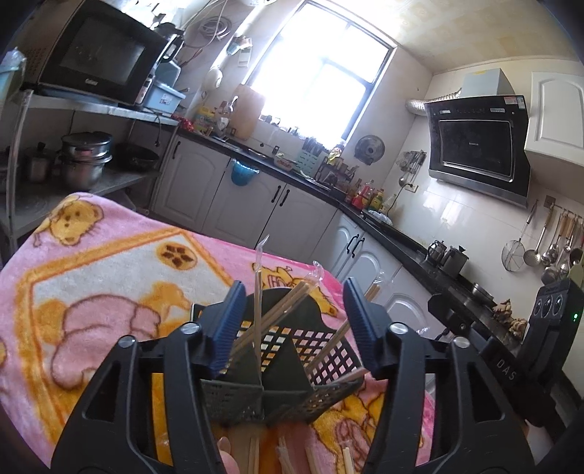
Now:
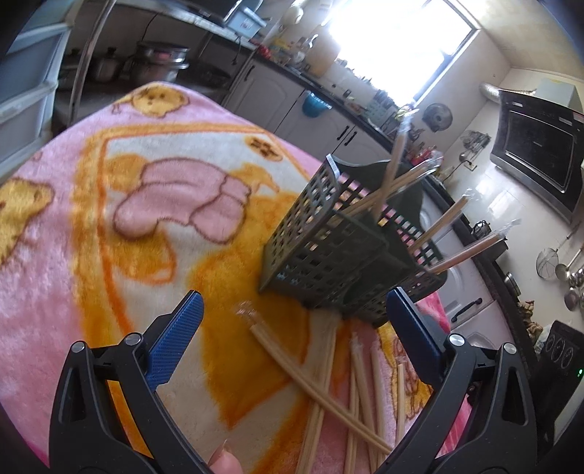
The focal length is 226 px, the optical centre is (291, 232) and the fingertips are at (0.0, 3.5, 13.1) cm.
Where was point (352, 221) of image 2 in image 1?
[214, 382]
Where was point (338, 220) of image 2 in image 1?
[202, 383]
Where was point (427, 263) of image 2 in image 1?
[336, 371]
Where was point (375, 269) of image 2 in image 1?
[270, 398]
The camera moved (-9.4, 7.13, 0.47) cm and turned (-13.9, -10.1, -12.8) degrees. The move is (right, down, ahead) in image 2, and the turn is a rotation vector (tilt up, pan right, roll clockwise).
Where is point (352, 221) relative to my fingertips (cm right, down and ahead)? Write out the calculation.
Same point in image 1: (214, 382)
Lens distortion: too large to triangulate
Depth by eye ≈ 15.8 cm
Right of the camera = (x − centre x) × depth ÷ focal length = (352 − 291) × 15.8 ÷ 226 = 4.3 cm
Down from the camera = (y − centre y) × depth ÷ focal length = (221 − 232) × 15.8 ÷ 226 = -0.8 cm
From the fingertips = (right, down, depth) − fingertips = (4.3, -0.8, 15.8) − (0.0, 3.5, 13.1) = (4.3, -4.3, 2.7) cm
Is that point where the fingertips would close? no
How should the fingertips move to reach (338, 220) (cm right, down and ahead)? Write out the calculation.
Same point in image 1: (202, 383)
Lens distortion: too large to triangulate
Depth by eye ≈ 15.7 cm
Right of the camera ≈ 3.4 cm
Down from the camera ≈ -0.9 cm
From the fingertips = (right, down, depth) − fingertips = (3.4, -0.9, 15.7) − (0.0, 3.5, 13.1) = (3.4, -4.4, 2.6) cm
Is that point where the fingertips would close? no
